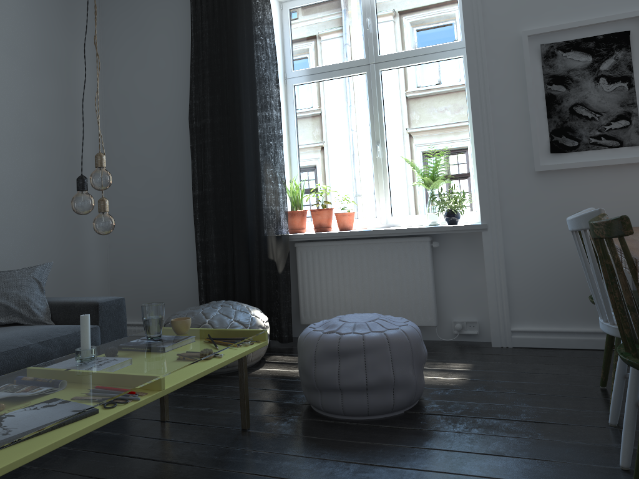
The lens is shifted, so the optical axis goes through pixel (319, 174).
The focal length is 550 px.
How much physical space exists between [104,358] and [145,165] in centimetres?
546

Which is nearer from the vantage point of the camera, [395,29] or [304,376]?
[304,376]

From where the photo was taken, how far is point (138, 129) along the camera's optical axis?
4660 millimetres

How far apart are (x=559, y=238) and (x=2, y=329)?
321 centimetres

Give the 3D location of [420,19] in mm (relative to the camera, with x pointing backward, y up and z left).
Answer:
(-4255, 1196, -780)

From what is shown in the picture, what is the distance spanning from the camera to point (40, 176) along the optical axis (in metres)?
4.17

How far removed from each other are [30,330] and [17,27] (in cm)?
241

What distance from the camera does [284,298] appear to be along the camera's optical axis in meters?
3.87

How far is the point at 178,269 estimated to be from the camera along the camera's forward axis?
4426 mm

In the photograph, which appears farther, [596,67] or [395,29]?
[395,29]

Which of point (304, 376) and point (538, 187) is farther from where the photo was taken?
point (538, 187)

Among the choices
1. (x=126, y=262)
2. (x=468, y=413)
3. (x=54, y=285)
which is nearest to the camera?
(x=468, y=413)

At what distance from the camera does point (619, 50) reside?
10.7 feet

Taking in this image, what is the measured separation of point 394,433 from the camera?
86.1 inches

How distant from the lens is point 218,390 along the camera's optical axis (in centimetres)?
290

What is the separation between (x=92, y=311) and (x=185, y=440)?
116 centimetres

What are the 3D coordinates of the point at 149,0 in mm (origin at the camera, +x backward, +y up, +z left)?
(-4687, 1482, 1450)

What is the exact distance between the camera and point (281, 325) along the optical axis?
3851 millimetres

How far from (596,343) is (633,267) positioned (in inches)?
84.9

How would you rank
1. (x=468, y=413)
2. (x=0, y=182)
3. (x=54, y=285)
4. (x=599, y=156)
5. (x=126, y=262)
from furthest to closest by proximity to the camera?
(x=126, y=262)
(x=54, y=285)
(x=0, y=182)
(x=599, y=156)
(x=468, y=413)

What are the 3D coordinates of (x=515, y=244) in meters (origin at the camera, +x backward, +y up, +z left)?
(-3.44, -0.44, -1.23)

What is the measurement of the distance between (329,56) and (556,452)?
3344 mm

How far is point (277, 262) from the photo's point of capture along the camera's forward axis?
390 cm
